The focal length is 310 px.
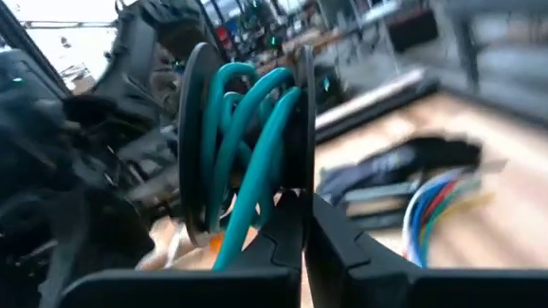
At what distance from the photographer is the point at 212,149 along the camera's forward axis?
10.7 centimetres

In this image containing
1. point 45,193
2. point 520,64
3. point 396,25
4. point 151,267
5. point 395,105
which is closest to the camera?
point 45,193

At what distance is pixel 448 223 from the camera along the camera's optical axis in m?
0.355

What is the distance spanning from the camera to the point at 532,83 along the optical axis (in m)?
2.029

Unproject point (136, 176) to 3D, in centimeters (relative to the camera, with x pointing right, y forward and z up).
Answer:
(-8.8, 19.3, -1.5)

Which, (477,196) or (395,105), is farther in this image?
(395,105)

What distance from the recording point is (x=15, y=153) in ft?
0.569

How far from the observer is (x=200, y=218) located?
10.8cm

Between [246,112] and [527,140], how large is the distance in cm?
47.0

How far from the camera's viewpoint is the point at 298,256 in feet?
0.206

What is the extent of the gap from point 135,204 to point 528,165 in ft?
1.452

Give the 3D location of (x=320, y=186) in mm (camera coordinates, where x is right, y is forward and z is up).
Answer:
(80, 523, -55)

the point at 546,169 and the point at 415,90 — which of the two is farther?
the point at 415,90

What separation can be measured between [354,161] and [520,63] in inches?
99.98

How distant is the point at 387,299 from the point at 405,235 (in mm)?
345

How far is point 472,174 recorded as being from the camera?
0.401 metres

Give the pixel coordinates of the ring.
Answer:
[268,206]

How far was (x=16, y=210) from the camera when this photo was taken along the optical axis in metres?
0.169
